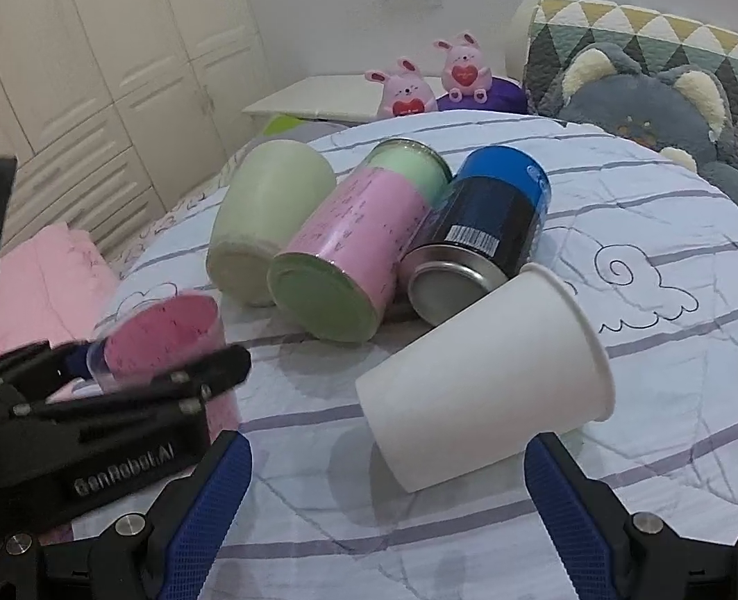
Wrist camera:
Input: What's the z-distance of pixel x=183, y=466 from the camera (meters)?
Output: 0.117 m.
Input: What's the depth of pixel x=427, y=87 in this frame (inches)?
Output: 28.0 in.
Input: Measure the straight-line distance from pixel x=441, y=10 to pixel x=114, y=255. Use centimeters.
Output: 161.7 cm.
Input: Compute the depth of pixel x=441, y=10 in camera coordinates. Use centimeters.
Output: 113.5 cm.
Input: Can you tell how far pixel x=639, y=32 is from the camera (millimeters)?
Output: 676 mm.
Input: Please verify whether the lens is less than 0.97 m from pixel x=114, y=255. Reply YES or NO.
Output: NO.
